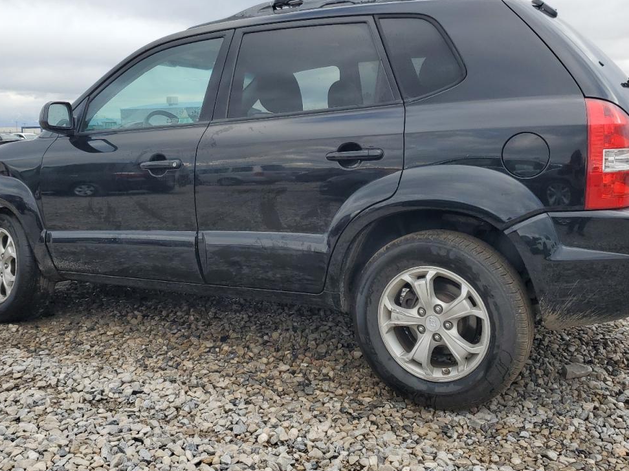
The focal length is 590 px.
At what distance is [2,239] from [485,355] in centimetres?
324

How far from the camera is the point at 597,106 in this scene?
7.56 feet

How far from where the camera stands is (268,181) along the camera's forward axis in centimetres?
286

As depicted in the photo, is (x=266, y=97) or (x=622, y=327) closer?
(x=266, y=97)

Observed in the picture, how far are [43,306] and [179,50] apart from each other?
1987 millimetres

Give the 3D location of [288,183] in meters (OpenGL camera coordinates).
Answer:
(-0.12, 0.25, -2.80)

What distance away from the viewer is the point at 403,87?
2678 mm

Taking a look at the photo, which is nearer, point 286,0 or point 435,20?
point 435,20

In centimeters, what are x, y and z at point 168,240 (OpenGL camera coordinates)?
(-79, -3, -321)

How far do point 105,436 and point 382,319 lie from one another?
1275 mm

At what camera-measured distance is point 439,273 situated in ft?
8.29

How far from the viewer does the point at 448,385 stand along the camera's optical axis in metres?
2.56

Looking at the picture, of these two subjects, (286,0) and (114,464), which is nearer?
(114,464)

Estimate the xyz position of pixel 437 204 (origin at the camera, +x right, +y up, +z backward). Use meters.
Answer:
(0.52, 0.13, -2.49)

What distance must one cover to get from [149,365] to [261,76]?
5.48 ft

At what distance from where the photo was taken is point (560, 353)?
3243 mm

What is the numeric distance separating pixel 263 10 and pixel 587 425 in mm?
2689

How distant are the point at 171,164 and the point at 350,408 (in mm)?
1543

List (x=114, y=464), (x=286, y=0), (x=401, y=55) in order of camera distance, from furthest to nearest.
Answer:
(x=286, y=0) → (x=401, y=55) → (x=114, y=464)

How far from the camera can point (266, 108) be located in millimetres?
3025

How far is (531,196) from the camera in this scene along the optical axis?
2353 millimetres

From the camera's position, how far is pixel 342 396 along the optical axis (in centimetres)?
284

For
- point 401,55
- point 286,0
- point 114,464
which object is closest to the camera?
point 114,464
